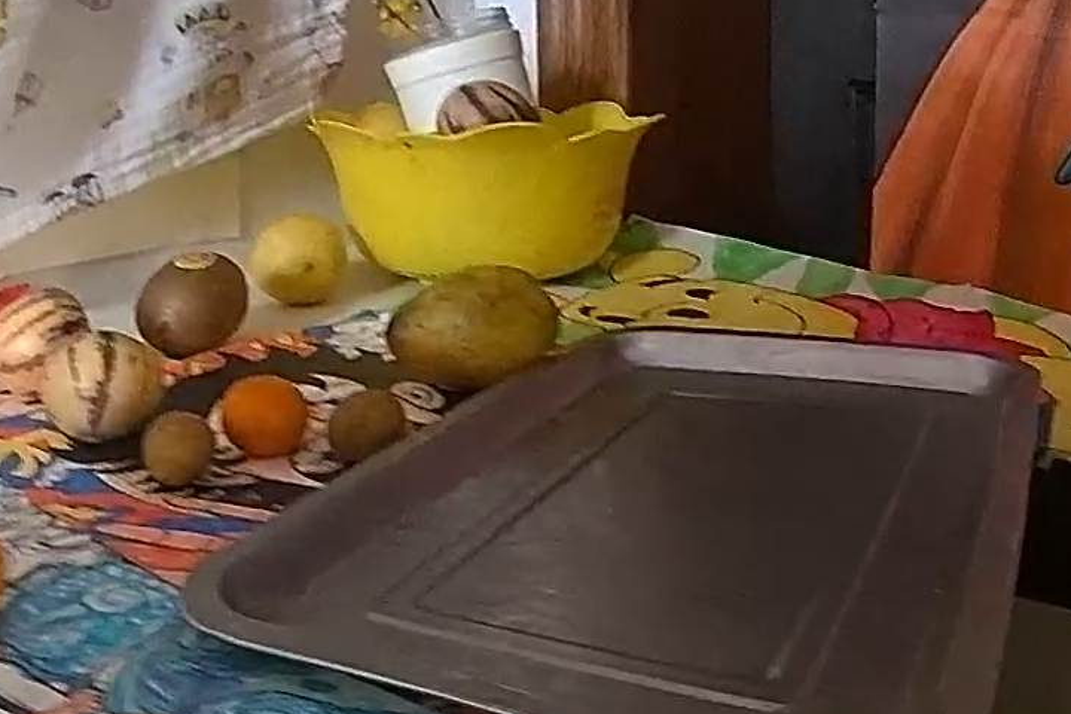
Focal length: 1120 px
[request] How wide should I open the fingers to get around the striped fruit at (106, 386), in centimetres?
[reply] 5.0 centimetres
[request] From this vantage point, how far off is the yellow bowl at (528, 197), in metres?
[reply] 0.598 metres
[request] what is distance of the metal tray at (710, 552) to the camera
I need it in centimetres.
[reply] 31.7 centimetres
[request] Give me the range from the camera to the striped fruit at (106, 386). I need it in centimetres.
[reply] 41.2 centimetres
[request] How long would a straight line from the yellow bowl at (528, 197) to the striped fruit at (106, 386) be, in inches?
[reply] 11.3 inches
